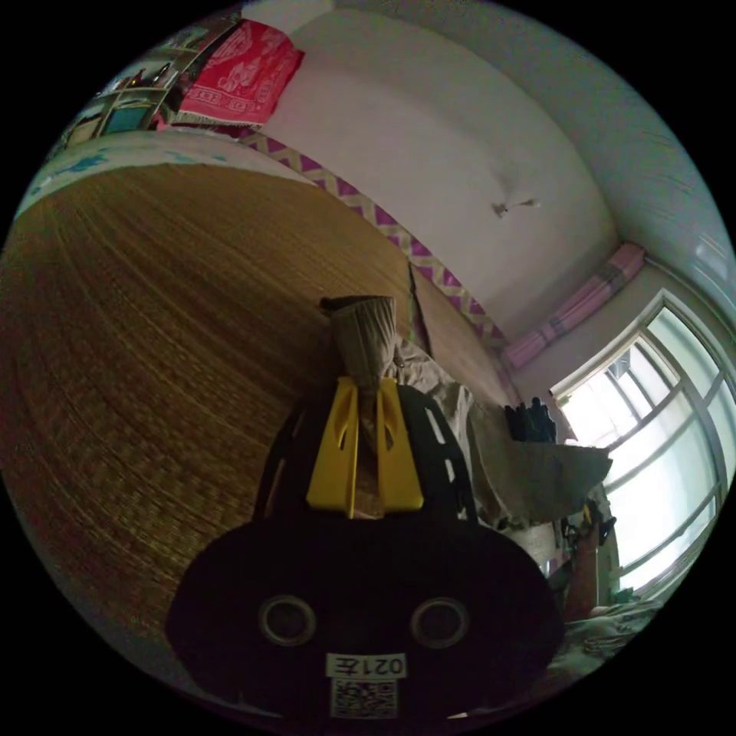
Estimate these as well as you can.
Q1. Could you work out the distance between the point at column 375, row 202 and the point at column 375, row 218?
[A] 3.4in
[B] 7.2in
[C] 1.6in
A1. B

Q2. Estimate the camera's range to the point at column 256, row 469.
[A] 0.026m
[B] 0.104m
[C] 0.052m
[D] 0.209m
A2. D

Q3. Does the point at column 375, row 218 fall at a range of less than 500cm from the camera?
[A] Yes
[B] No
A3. A

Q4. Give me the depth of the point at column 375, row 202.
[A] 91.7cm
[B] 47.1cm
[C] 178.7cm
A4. C

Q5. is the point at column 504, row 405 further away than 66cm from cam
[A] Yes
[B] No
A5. A

